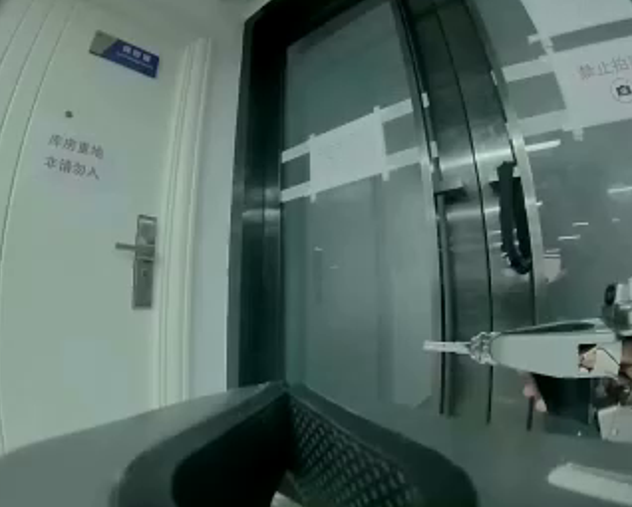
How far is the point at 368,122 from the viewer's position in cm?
100.4

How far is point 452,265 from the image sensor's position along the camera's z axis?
0.769 metres

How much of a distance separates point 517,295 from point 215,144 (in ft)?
4.003

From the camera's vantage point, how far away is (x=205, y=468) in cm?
6.5

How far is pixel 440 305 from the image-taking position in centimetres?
75.1

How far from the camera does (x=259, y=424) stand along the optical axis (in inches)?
3.44

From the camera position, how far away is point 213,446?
0.223 feet

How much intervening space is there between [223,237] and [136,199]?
1.258 ft

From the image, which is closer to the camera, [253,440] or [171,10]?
[253,440]

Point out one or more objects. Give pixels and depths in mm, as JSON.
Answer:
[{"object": "lock", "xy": [144, 263], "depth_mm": 963}]

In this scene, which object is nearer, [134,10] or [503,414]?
[503,414]

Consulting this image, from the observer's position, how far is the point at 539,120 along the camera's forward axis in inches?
25.02

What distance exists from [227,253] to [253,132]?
1.862 ft

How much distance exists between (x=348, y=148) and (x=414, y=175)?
0.289m

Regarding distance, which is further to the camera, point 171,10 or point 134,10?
point 171,10

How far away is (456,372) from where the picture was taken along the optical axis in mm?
742

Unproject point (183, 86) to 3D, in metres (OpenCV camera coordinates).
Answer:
(-0.563, -0.724, 1.105)

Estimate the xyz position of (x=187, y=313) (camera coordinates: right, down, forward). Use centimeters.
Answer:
(-46.9, 22.5, 103.3)
